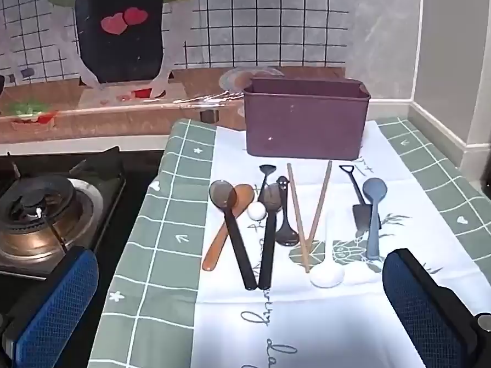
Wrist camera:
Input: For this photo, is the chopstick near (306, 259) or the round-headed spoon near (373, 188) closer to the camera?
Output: the chopstick
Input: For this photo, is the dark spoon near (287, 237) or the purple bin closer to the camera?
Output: the dark spoon
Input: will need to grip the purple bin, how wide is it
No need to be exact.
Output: 7 inches
